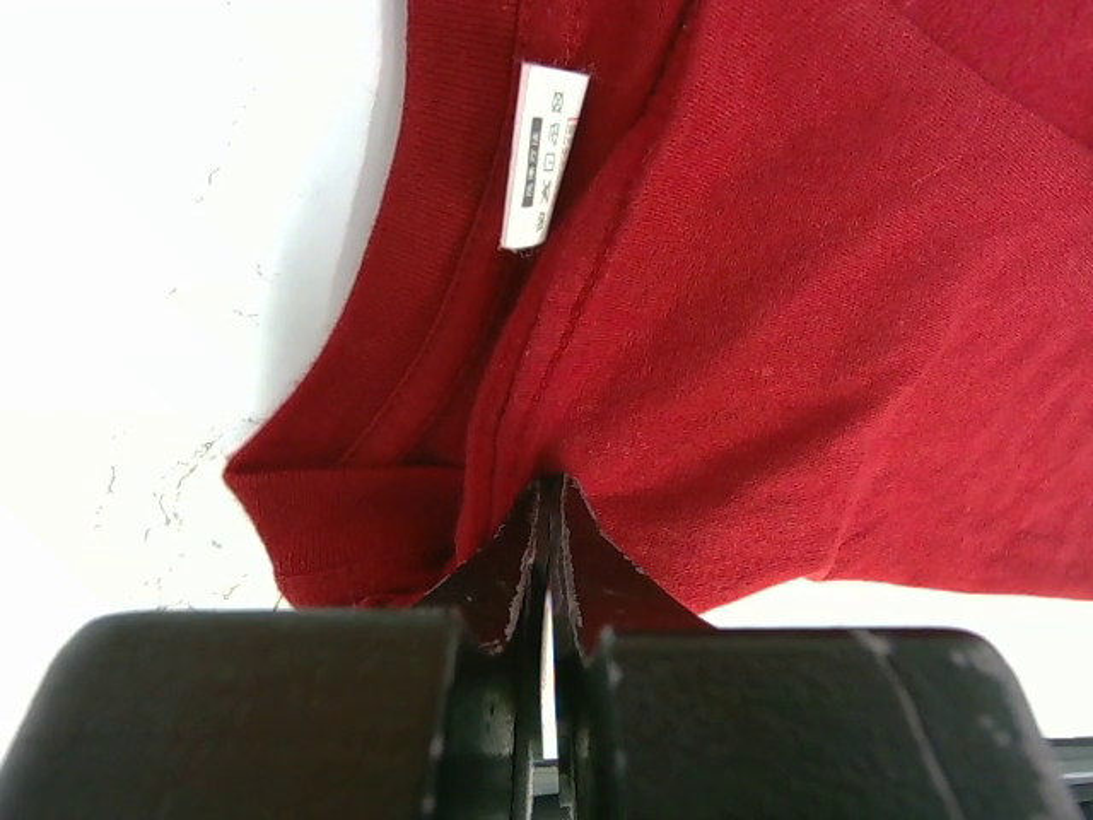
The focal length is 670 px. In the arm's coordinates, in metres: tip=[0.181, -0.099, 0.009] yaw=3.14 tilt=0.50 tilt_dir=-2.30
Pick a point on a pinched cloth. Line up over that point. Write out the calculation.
Pinched cloth: pixel (769, 308)
Where the gripper would land: (543, 488)
Offset right in the picture ≈ 0.049 m
Offset up in the picture ≈ 0.039 m
Picture right, in the arm's axes = (cos(yaw), sin(yaw)) = (cos(3.14), sin(3.14)) = (-1.000, 0.002)
Picture up, in the arm's axes = (-sin(yaw), cos(yaw)) = (-0.002, -1.000)
Move = offset right × picture right + offset up × picture up = 0.049 × (-1.000, 0.002) + 0.039 × (-0.002, -1.000) = (-0.049, -0.039) m
New position = tip + move = (0.181, -0.099) + (-0.049, -0.039) = (0.132, -0.138) m
Distance to move = √((-0.049)² + (-0.039)²) = 0.063 m
Already lined up (within 0.02 m)? 0.063 ≥ 0.02, so no
